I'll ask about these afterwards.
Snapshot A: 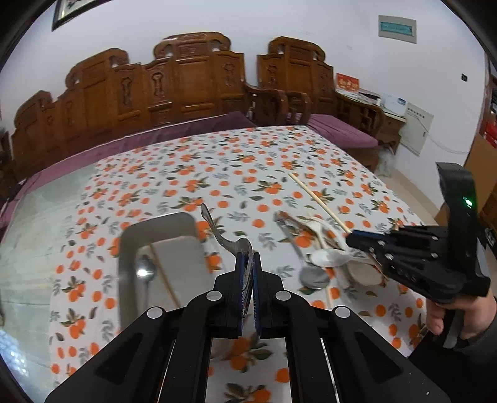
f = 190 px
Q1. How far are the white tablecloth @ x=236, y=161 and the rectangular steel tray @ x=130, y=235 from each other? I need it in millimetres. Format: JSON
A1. {"estimate_mm": 330}

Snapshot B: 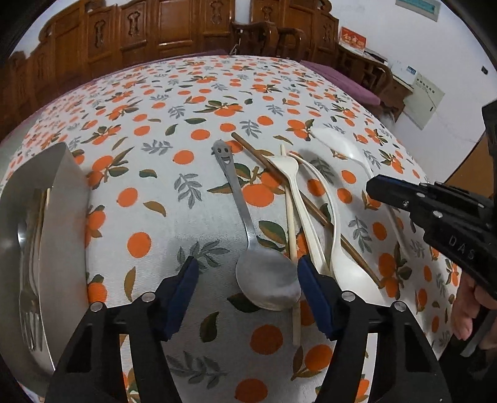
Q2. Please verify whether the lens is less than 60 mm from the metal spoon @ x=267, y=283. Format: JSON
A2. {"estimate": false}

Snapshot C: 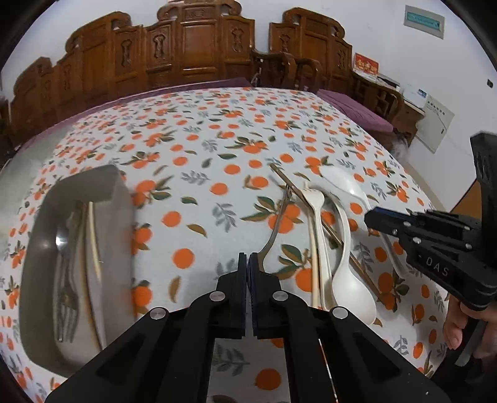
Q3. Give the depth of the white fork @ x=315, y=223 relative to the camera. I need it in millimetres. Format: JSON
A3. {"estimate_mm": 201}

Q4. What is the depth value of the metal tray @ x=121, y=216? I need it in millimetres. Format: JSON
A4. {"estimate_mm": 153}

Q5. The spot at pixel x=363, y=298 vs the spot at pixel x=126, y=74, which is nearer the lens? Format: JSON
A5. {"estimate": "spot at pixel x=363, y=298"}

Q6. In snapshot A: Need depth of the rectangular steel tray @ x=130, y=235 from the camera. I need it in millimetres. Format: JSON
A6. {"estimate_mm": 254}

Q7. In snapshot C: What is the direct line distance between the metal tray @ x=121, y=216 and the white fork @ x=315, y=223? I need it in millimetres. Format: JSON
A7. {"estimate_mm": 201}

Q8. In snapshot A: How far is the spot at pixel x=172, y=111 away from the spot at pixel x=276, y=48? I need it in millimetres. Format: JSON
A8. {"estimate_mm": 896}

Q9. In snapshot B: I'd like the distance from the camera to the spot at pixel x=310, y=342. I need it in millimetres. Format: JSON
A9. {"estimate_mm": 104}

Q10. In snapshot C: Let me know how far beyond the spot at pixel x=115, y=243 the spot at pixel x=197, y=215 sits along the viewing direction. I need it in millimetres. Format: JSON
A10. {"estimate_mm": 70}

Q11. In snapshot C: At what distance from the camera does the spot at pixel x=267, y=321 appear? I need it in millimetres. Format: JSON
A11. {"estimate_mm": 68}

